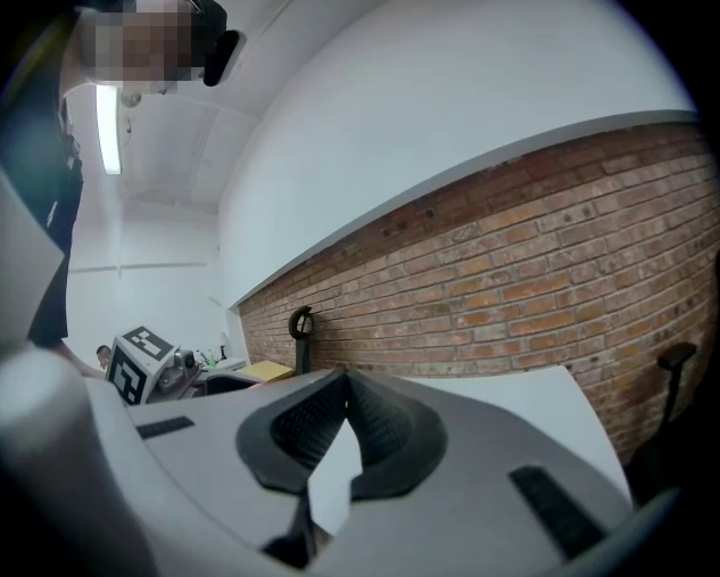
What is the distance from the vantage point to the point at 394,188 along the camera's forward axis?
1.661 feet

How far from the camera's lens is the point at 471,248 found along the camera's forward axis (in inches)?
19.91

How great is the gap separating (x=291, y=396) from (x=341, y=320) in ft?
2.651

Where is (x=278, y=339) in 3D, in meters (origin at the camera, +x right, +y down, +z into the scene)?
(-0.676, 0.425, 1.314)

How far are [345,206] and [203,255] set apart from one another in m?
2.341

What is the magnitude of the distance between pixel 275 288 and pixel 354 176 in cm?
101.8

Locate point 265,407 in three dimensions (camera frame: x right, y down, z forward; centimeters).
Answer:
(-3.9, 5.0, 5.8)

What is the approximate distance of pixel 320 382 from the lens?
0.296 feet

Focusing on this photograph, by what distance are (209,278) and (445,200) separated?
2.589 metres

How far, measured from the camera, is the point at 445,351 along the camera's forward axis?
1.891ft

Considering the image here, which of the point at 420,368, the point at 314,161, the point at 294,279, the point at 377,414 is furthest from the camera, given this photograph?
the point at 294,279

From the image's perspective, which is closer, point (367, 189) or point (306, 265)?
point (367, 189)

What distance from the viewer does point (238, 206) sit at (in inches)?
54.80

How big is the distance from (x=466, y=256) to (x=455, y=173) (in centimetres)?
26.7

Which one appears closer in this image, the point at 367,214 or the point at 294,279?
the point at 367,214

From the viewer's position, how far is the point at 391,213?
0.661 m

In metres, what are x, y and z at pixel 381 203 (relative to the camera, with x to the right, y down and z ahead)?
(0.073, -0.285, 0.539)

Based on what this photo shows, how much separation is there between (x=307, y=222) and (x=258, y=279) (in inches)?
26.05

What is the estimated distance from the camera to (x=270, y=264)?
1.021 metres

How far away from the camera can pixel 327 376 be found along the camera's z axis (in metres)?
0.097

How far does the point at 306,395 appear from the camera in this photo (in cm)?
7.5

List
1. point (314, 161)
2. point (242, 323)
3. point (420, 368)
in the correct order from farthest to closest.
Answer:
point (242, 323)
point (314, 161)
point (420, 368)

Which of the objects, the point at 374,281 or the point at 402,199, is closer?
the point at 402,199
